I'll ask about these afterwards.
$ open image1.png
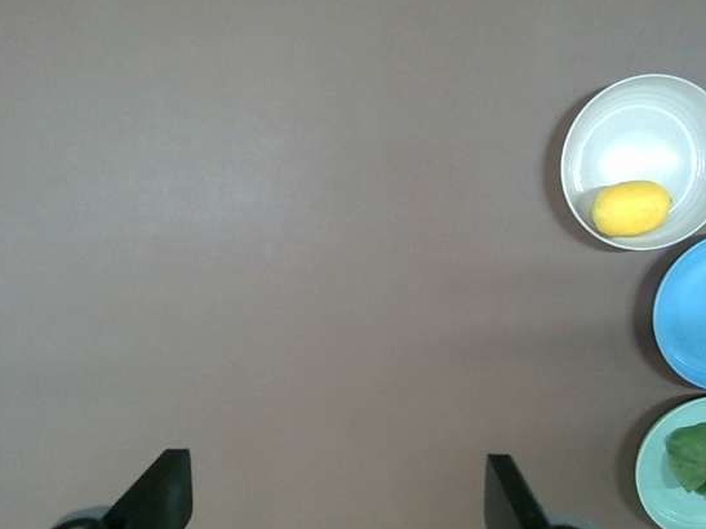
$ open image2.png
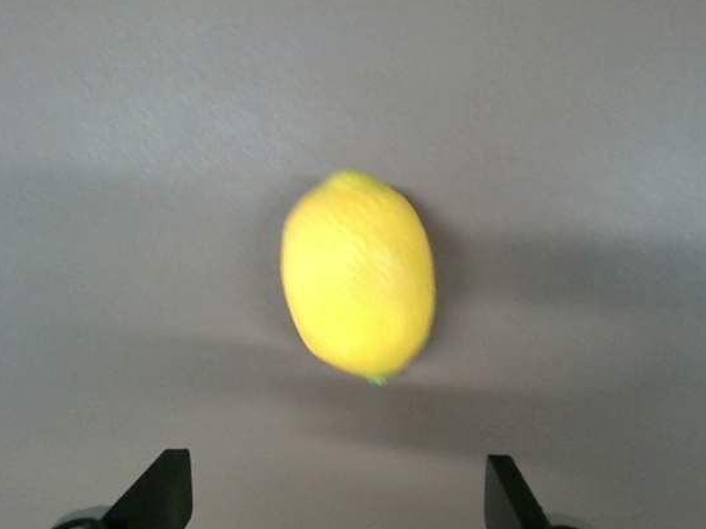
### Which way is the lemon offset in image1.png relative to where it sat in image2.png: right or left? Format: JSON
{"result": "right"}

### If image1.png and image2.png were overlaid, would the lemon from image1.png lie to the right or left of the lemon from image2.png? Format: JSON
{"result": "right"}

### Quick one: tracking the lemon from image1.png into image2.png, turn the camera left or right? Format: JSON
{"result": "left"}

